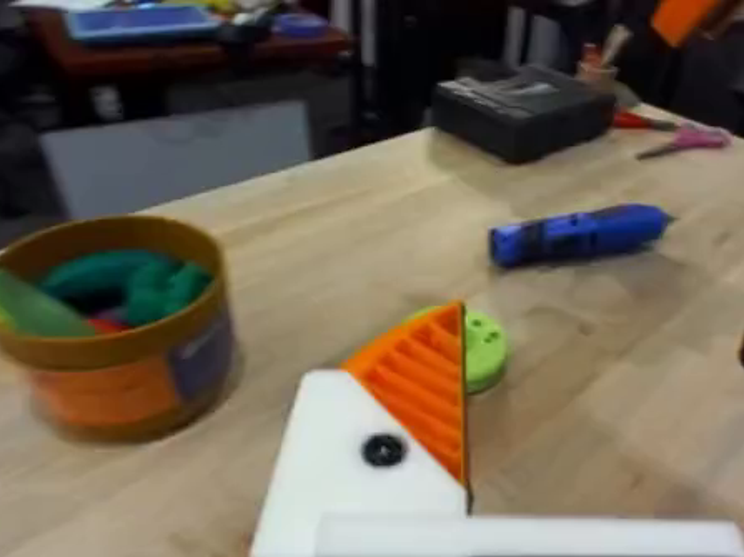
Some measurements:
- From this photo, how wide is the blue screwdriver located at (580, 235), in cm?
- roughly 4.6 cm
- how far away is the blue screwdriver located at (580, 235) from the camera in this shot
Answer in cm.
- roughly 59.8 cm
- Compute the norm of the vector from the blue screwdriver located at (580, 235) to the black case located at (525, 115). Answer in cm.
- roughly 25.5 cm
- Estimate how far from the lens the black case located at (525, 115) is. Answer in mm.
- roughly 780 mm
